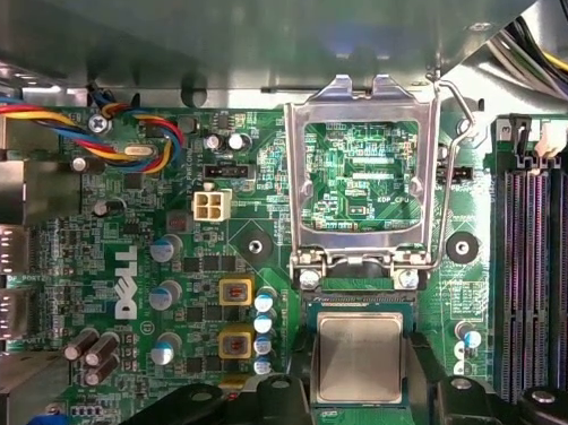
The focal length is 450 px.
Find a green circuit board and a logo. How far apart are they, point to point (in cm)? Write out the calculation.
Green circuit board: at (72, 278), depth ≈ 16.0 cm
Logo: at (126, 309), depth ≈ 16.1 cm
Difference in the image plane ≈ 2.2 cm
Depth difference = 16.1 - 16.0 = 0.1 cm
Distance = sqrt(difference in the image plane^2 + depth difference^2) = sqrt(2.2^2 + 0.1^2) = 2.2 cm
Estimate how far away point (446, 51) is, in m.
0.117
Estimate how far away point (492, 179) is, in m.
0.166
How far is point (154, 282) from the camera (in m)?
0.162
